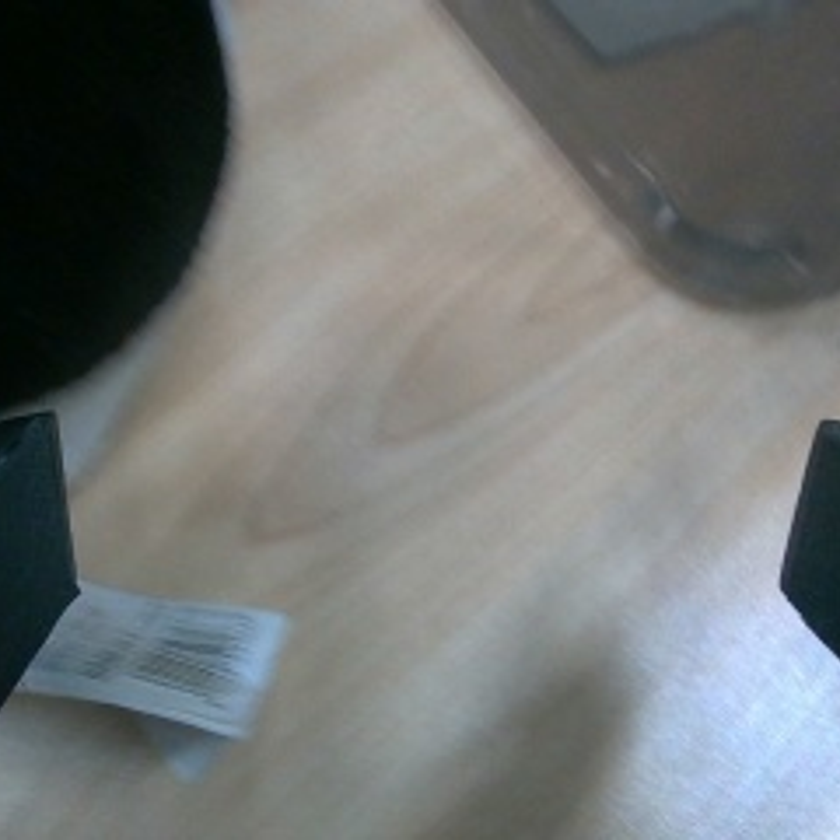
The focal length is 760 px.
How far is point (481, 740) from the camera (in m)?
0.114
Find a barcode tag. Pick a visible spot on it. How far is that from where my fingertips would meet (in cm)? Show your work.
Where the fingertips would meet: pixel (421, 471), depth ≈ 11.4 cm
Barcode tag: pixel (159, 656), depth ≈ 11.9 cm
Ahead = object depth - fingertip depth = 11.9 - 11.4 = 0.5 cm
Right of the fingertips ≈ -4.1 cm
Down from the fingertips ≈ 2.9 cm
Distance = √(ahead² + right² + down²) = √(0.5² + (-4.1)² + 2.9²) = 5.0 cm
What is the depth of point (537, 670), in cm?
11.9
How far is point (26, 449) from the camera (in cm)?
7.6
